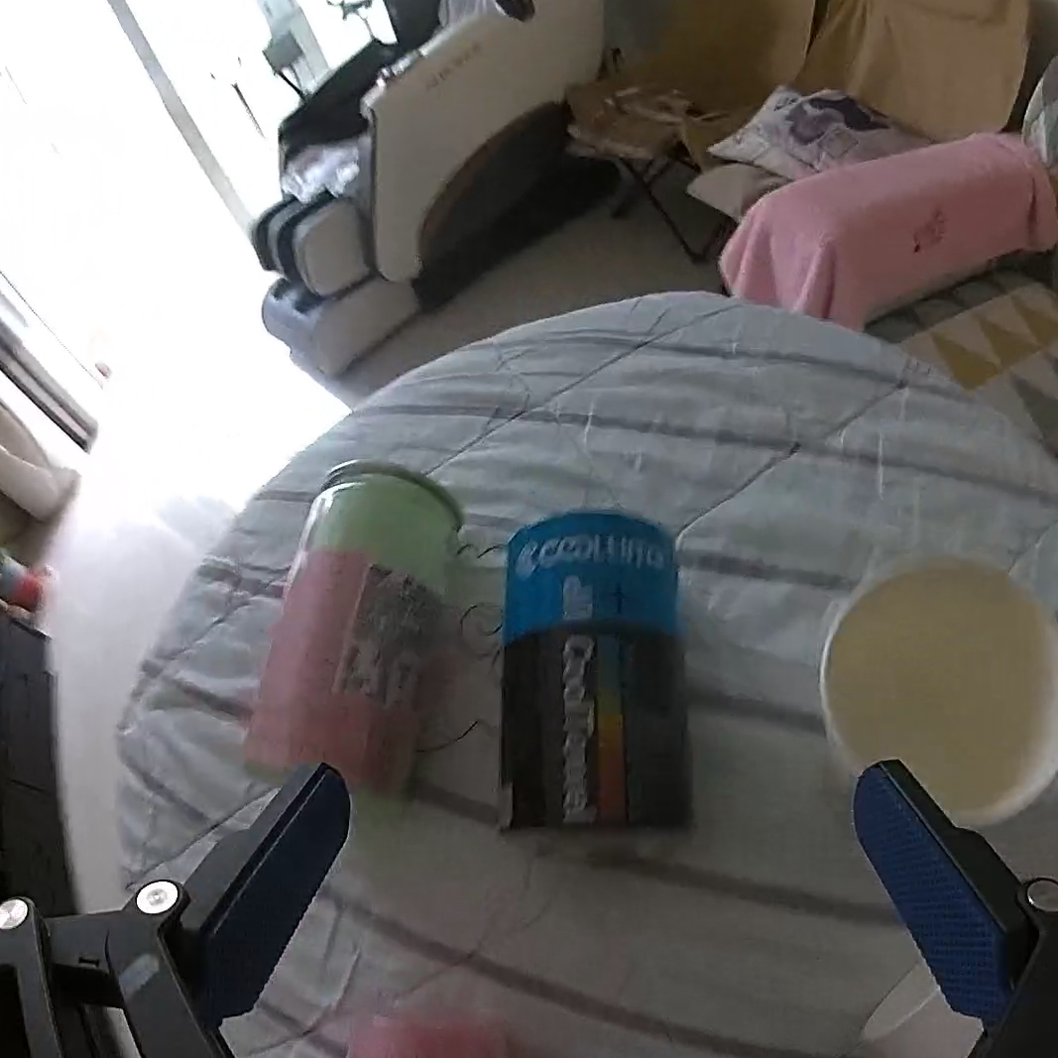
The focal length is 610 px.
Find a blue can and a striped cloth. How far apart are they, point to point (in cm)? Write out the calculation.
Blue can: at (591, 682), depth ≈ 17.9 cm
Striped cloth: at (685, 992), depth ≈ 18.0 cm
Gap in the image plane ≈ 11.9 cm
Depth gap = 18.0 - 17.9 = 0.1 cm
Total distance = √(gap in the image plane² + depth gap²) = √(11.9² + 0.1²) = 11.9 cm
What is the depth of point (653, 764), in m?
0.174
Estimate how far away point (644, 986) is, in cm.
18.4
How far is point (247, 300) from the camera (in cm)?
190.7
